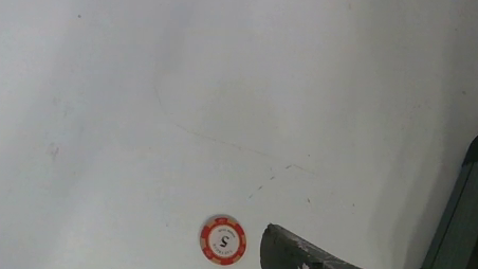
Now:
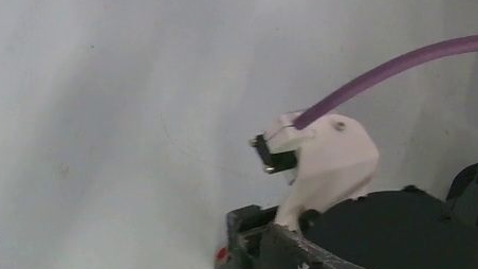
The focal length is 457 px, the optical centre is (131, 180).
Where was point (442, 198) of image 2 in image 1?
[457, 165]
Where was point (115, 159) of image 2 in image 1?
[108, 137]
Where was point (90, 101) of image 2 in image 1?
[79, 75]
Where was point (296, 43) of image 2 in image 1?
[300, 2]
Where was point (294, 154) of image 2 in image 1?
moved
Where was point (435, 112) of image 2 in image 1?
[451, 71]
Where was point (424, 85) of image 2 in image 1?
[440, 41]
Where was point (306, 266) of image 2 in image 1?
on the gripper
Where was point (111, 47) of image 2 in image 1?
[99, 15]
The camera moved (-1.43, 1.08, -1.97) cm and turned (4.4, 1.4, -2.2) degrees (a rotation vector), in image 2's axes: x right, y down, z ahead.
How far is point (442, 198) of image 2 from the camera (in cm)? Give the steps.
Match in image 1: (457, 165)
Lens distortion: too large to triangulate
Depth by eye ≈ 46.3 cm
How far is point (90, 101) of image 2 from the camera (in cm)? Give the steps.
Match in image 1: (79, 75)
Lens distortion: small
Corrected for the turn = (79, 75) rotated by (-4.4, -1.4, 2.2) degrees = (72, 109)
Disparity in x = 72 - 90 = -18 px
Pixels from centre = 72 - 131 = -59 px
Depth = (focal length * move right - pixels from centre * move ahead) / disparity = (457 * (-1.43) - (-59) * (-1.97)) / (-18) = (-653.51 - 116.23) / (-18) = -769.74 / (-18) = 42.8 cm
